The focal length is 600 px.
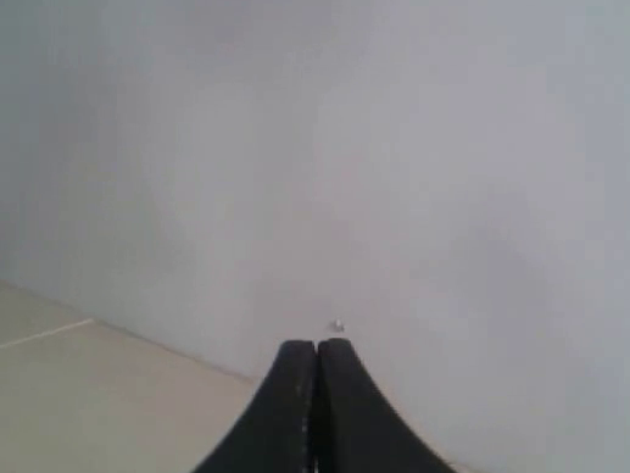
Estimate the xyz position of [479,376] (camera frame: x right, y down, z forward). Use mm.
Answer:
(189, 160, 701)

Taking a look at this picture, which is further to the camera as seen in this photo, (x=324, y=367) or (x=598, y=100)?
(x=598, y=100)

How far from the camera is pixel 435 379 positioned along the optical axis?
2.413 ft

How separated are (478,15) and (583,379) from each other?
392 millimetres

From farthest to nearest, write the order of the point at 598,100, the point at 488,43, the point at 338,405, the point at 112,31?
1. the point at 112,31
2. the point at 488,43
3. the point at 598,100
4. the point at 338,405

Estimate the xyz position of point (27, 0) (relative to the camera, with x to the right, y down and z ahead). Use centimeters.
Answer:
(-50.8, -41.7, 105.4)

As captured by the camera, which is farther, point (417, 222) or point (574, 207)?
point (417, 222)

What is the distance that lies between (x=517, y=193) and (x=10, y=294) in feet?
3.267

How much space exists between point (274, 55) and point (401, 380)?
1.469ft

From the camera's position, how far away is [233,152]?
85.4cm

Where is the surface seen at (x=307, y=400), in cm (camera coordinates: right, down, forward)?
(-0.1, 2.5, 9.3)

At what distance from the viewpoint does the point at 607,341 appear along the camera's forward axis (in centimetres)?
61.3

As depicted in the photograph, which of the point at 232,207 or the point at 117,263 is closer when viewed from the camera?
the point at 232,207

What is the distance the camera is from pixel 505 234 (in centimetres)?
64.9

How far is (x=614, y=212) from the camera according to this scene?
0.583 m

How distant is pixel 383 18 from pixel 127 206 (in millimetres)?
550

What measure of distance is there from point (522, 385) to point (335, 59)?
43.4 cm

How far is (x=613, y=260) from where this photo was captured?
1.945ft

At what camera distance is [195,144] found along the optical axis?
0.894 metres

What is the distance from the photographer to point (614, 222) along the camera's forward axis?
1.920ft

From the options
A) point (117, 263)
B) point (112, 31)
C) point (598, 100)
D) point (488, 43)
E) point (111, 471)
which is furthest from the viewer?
point (117, 263)

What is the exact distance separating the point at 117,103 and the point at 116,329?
39.1 cm

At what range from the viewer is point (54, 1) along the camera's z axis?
3.314ft
